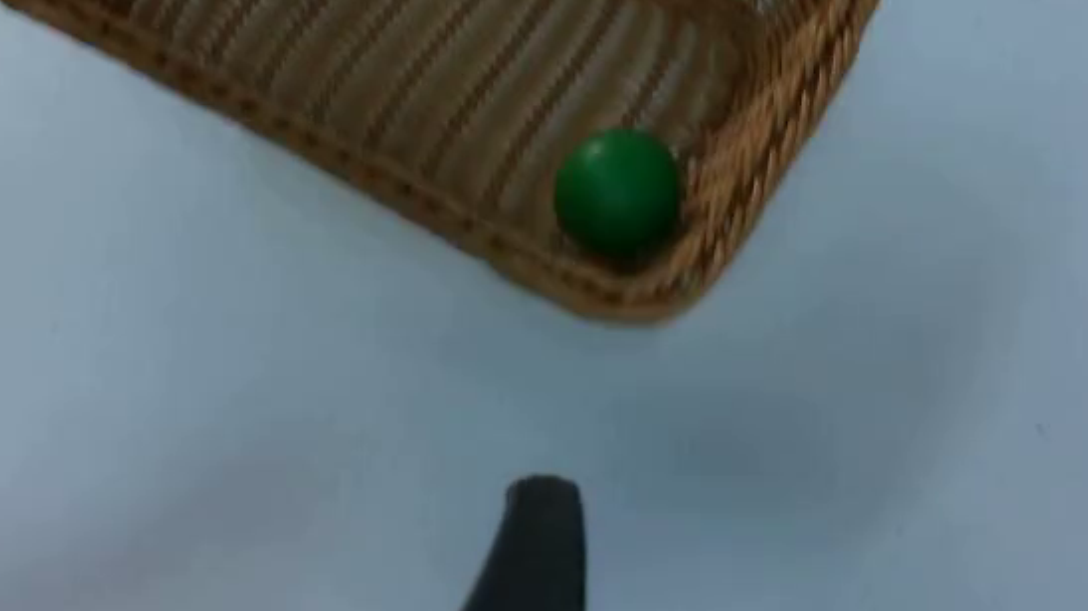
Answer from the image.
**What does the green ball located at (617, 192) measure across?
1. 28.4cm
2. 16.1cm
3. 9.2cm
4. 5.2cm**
4.

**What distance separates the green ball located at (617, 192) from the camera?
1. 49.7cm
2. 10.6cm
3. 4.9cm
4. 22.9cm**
1.

